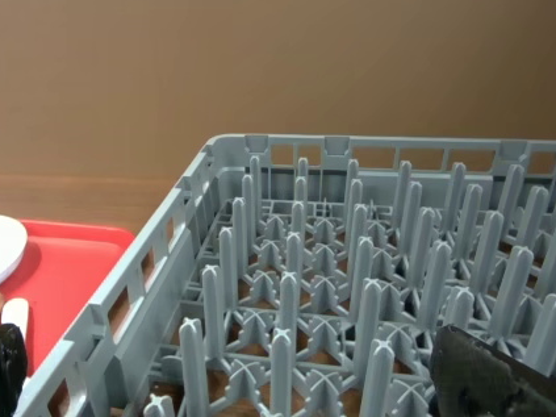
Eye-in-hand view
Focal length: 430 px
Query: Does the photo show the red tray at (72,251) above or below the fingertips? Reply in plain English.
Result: In the photo, the red tray at (72,251) is above the fingertips.
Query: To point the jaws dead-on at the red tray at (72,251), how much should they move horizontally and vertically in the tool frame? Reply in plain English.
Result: The sideways and vertical offset from the gripper's axis to the red tray at (72,251) is 17.8 centimetres to the left and 19.2 centimetres down.
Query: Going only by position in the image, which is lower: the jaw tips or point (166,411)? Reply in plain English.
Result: Point (166,411) is lower in the image.
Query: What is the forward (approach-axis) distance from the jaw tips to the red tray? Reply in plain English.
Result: 33.5 centimetres forward.
